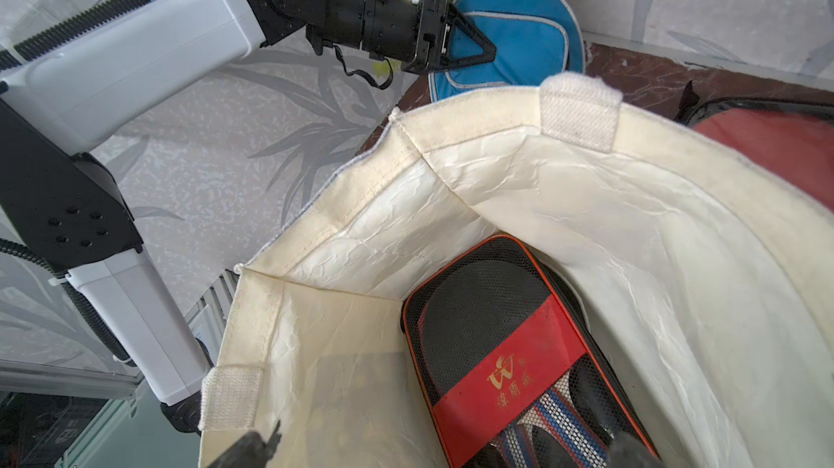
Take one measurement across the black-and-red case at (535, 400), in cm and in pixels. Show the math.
Physical size: about 17.2 cm
Endpoints: (440, 438), (612, 371)
Apparent size = sqrt((612 - 440)^2 + (438 - 371)^2) = 185 px
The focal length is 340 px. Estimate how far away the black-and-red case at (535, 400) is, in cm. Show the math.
Depth = focal length * physical size / apparent size = 340 * 17.2 / 185 = 31.6 cm
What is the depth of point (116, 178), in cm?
54.2
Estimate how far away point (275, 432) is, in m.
0.248
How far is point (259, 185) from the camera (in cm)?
68.2
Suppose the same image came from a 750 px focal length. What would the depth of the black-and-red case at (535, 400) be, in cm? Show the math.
Depth = focal length * physical size / apparent size = 750 * 17.2 / 185 = 69.7 cm
